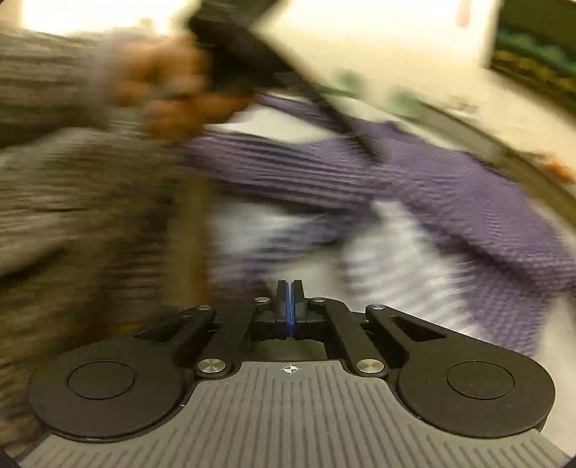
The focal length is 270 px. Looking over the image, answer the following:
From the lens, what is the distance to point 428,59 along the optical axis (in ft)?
5.285

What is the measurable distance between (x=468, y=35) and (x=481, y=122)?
69.3 cm

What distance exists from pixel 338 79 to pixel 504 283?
2.869m

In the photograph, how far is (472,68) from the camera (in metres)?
1.321

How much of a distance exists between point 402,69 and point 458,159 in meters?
1.914

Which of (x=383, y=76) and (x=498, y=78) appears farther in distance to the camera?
(x=383, y=76)

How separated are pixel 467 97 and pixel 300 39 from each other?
2.444 m

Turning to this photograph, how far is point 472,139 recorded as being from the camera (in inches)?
50.19

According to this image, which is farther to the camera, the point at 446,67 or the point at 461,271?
the point at 446,67

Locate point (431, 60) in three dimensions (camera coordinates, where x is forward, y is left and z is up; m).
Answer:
(1.592, -1.072, 1.351)

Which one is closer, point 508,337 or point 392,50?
point 508,337

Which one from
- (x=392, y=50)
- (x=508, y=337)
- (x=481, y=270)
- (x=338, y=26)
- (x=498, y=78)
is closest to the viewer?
(x=508, y=337)

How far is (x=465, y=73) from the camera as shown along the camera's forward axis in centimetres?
139.6

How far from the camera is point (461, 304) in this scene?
19.6 cm

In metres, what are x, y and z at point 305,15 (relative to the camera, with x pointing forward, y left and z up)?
(2.651, -0.133, 2.815)

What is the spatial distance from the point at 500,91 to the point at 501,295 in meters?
1.839

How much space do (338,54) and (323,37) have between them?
38.1 centimetres

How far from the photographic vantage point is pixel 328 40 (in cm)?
247.5

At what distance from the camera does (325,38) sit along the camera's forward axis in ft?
8.211

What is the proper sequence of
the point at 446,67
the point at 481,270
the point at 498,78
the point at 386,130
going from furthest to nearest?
1. the point at 446,67
2. the point at 498,78
3. the point at 386,130
4. the point at 481,270

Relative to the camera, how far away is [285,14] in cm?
298.5

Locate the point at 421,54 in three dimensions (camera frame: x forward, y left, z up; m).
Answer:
(1.645, -1.025, 1.436)

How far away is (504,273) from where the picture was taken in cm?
21.7
